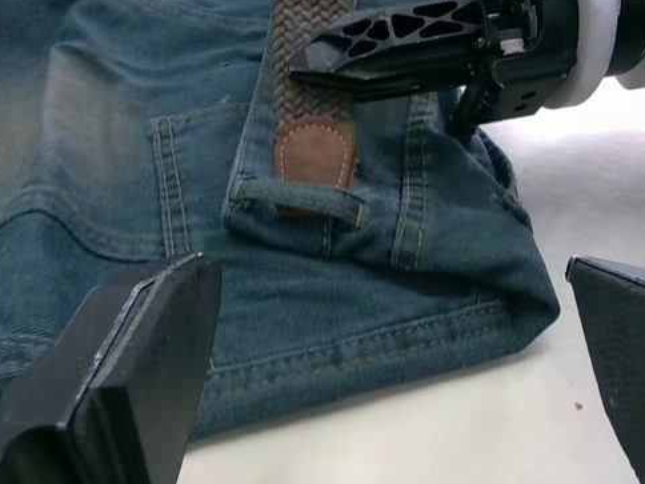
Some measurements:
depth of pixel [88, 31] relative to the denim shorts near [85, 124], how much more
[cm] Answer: 4.6 centimetres
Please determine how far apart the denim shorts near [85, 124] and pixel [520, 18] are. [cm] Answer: 19.8 centimetres
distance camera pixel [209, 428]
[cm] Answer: 16.5 centimetres
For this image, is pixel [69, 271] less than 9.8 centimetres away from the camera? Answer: Nope
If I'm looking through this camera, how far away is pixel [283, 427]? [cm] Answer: 17.6 centimetres
